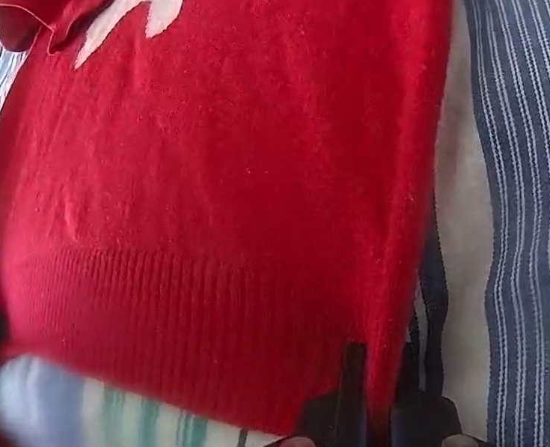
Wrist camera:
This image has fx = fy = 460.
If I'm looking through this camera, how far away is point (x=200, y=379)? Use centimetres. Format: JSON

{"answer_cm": 13.1}

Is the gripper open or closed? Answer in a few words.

Nearly closed, with a narrow gap

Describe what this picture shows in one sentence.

A red knitted garment with a ribbed hem and a pale design near the top lies on striped fabric, with dark gripper fingers at the bottom edge.

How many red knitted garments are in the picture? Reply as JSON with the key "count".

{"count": 1}

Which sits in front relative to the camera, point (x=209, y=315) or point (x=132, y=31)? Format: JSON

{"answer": "point (x=209, y=315)"}

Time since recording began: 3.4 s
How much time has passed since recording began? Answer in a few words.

3.4 seconds

